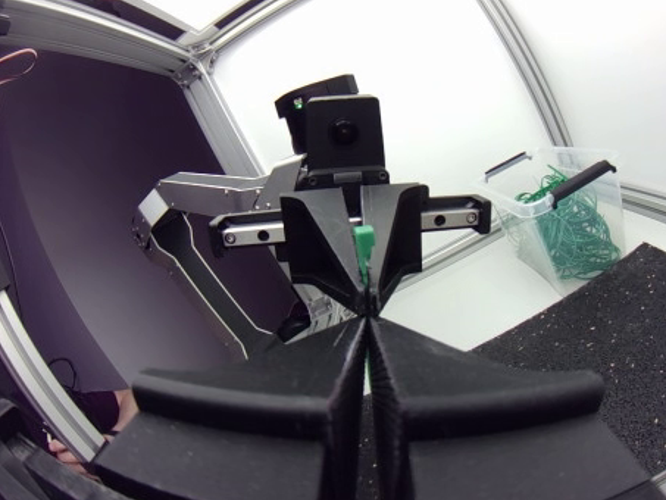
When you look at this photo, can you tell me which of the two, the spot at (130, 88) or the spot at (628, 255), is positioned farther away from the camera that took it? The spot at (130, 88).
Camera distance of the spot at (149, 38)? 497 millimetres.
Find the depth of the spot at (591, 259). 389 millimetres.
Is the spot at (160, 128) nearer the camera than the spot at (572, 296), or is it the reverse? The spot at (572, 296).
